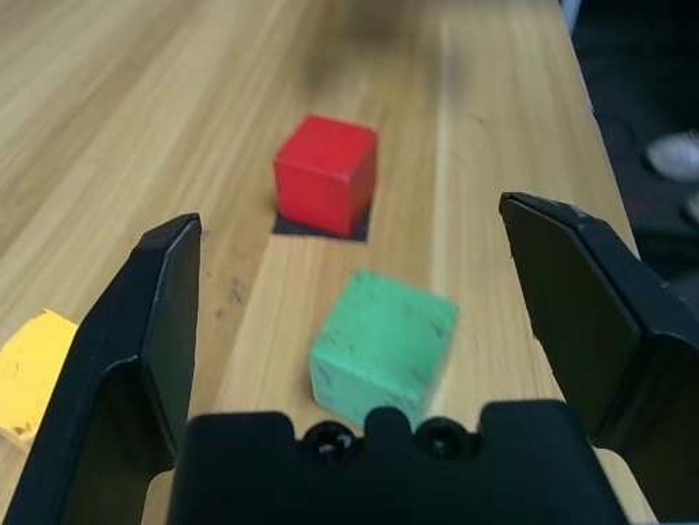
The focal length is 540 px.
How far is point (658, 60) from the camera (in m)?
1.666
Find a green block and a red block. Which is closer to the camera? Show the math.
Green block: at (378, 353), depth ~ 17.8 cm
Red block: at (327, 162), depth ~ 25.2 cm
Depths: 17.8 < 25.2
Answer: green block
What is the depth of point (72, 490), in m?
0.061
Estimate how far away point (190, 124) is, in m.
0.354
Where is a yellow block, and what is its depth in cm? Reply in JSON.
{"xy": [11, 387], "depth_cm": 17.5}
